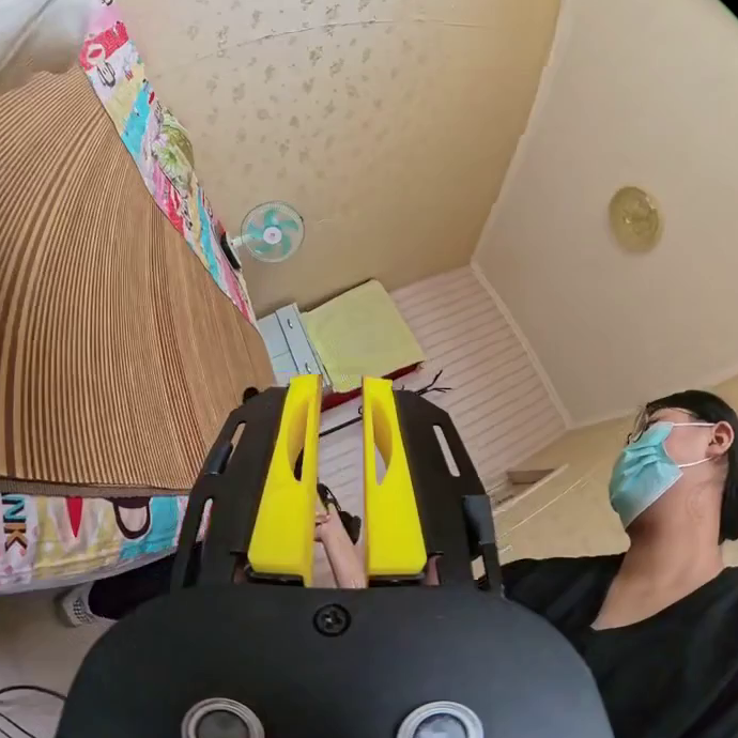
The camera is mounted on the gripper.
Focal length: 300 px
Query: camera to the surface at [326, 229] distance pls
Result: Around 2.26 meters.
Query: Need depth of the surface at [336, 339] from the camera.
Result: Around 2.92 meters.
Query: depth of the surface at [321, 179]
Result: Around 1.82 meters.
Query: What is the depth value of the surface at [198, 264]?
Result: Around 0.97 meters.
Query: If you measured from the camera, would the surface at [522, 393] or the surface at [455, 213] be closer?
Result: The surface at [455, 213].
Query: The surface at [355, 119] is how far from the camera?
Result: Around 1.52 meters.
